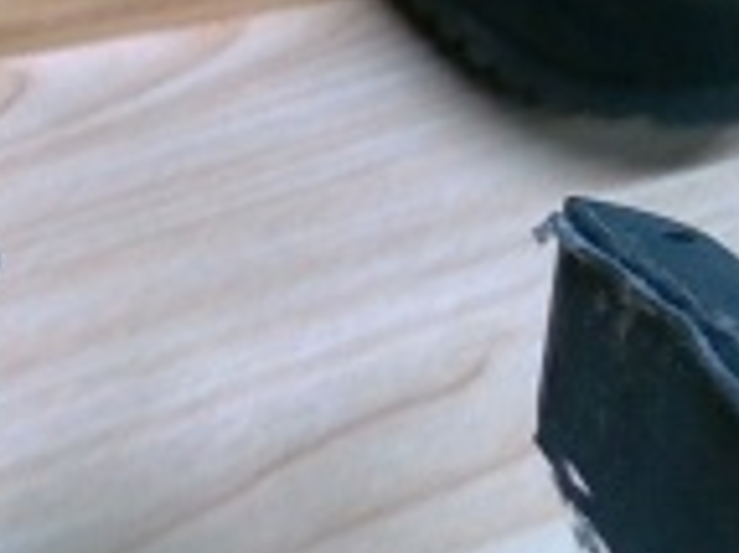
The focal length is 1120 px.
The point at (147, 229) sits 20 cm from the camera.
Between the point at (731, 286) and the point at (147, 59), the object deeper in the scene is the point at (147, 59).
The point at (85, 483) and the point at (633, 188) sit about 13 cm from each other.
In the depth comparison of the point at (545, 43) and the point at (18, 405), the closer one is the point at (18, 405).
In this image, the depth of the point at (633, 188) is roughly 24 cm.
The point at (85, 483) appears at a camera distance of 17 cm.
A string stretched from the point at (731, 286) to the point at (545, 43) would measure 13 cm.
